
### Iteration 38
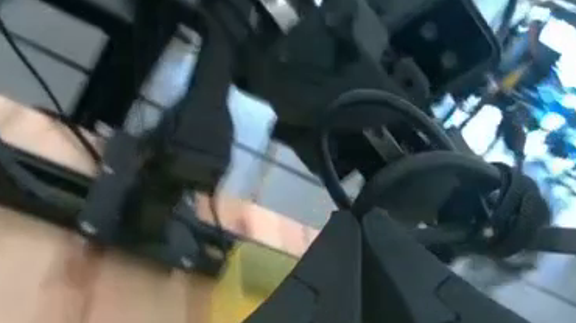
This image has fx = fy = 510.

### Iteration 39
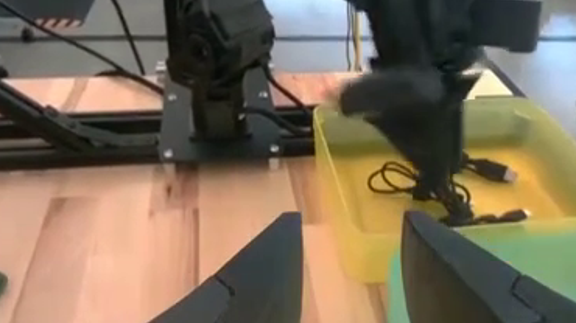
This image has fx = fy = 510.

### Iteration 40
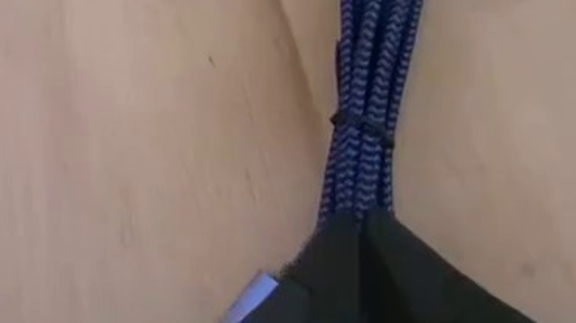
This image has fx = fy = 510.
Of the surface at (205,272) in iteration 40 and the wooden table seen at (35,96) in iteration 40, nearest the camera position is the surface at (205,272) in iteration 40.
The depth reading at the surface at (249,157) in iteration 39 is 51.4 cm.
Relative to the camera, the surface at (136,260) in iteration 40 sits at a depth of 13.2 cm.
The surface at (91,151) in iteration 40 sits 14.3 cm from the camera.
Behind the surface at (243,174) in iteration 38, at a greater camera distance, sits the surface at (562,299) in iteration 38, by 107.1 cm.
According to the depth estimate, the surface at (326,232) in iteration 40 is 9.1 cm from the camera.
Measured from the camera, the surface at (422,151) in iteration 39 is 35.0 cm away.
